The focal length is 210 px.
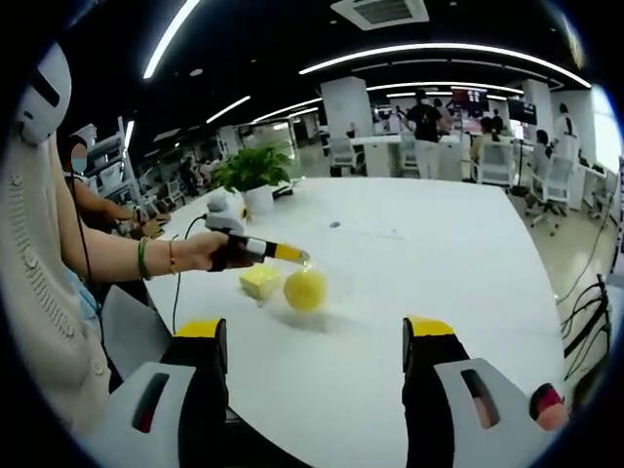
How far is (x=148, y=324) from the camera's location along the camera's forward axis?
1.215 feet

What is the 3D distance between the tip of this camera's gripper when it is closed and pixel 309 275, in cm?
23.3

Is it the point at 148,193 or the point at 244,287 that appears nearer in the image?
the point at 244,287

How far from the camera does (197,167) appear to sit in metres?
4.774

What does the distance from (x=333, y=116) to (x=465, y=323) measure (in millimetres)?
5530

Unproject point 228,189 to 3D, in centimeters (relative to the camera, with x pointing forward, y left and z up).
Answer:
(99.6, 44.0, 21.3)

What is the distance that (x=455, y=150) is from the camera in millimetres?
2287

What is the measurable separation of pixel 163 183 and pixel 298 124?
4.032m

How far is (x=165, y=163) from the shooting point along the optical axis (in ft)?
14.169

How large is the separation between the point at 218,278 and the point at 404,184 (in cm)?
90.6

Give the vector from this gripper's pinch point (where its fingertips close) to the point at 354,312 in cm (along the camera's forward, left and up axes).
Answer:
(24.3, -6.8, -10.3)

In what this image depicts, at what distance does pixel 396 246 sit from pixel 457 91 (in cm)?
315.8

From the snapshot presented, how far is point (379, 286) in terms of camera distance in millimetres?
416

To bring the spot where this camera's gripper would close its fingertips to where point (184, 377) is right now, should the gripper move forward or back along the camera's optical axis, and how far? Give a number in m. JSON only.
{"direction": "back", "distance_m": 0.078}

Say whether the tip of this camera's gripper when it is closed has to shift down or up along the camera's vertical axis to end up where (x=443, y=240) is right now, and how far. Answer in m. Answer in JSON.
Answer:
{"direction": "up", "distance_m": 0.028}

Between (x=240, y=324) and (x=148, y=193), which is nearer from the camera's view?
(x=240, y=324)

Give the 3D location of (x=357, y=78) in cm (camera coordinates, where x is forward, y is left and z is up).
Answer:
(438.3, -119.0, 411.5)

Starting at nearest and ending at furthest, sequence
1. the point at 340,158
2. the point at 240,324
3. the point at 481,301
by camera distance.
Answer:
the point at 481,301 → the point at 240,324 → the point at 340,158

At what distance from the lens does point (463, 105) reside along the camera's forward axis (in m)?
2.032

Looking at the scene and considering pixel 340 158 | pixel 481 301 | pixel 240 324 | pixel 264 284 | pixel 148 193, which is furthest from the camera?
pixel 148 193

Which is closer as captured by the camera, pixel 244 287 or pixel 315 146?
pixel 244 287

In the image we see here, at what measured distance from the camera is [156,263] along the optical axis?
288mm

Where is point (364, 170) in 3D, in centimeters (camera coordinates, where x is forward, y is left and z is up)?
(330.0, -85.5, 101.7)

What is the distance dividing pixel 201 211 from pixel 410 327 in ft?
4.968

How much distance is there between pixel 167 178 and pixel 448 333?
6.133m

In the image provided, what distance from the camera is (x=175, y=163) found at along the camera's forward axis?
14.635 feet

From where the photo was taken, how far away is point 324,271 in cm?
50.2
